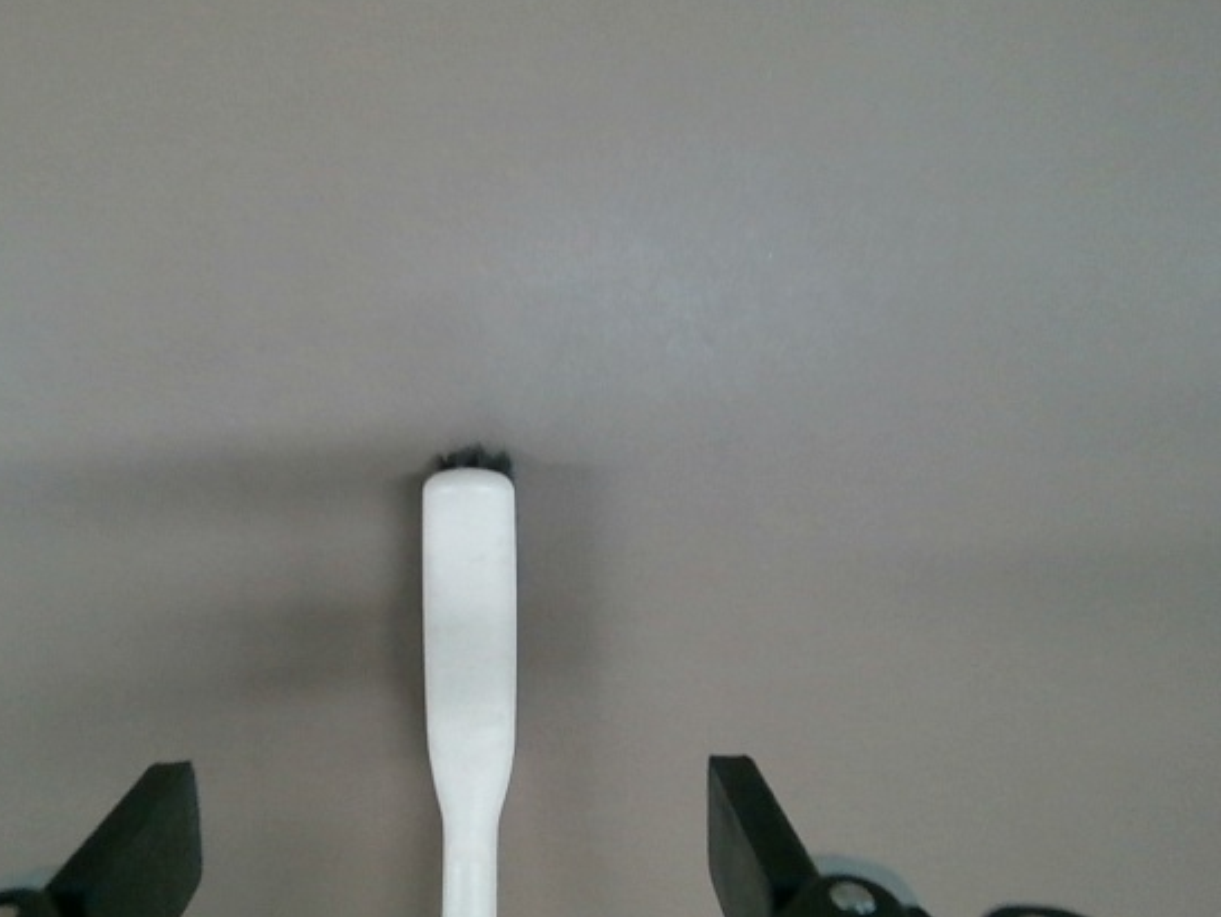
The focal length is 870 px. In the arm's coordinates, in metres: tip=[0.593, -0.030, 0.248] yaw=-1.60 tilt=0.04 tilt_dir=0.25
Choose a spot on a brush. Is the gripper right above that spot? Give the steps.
Brush: pixel (468, 497)
Spot straight below the gripper: (486, 559)
Error right in the picture ≈ -0.007 m
Error up in the picture ≈ 0.026 m
Picture right, in the arm's axes = (cos(yaw), sin(yaw)) = (cos(-1.60), sin(-1.60)) = (-0.029, -1.000)
Picture up, in the arm's axes = (-sin(yaw), cos(yaw)) = (1.000, -0.029)
Move = error right · picture right + error up · picture up = -0.007 · (-0.029, -1.000) + 0.026 · (1.000, -0.029) = (0.026, 0.006) m
New position = tip + move = (0.593, -0.030) + (0.026, 0.006) = (0.619, -0.024) m
Length of the move = √(0.026² + 0.006²) = 0.027 m
Lined up (within 0.02 m)? 0.027 ≥ 0.02, so no
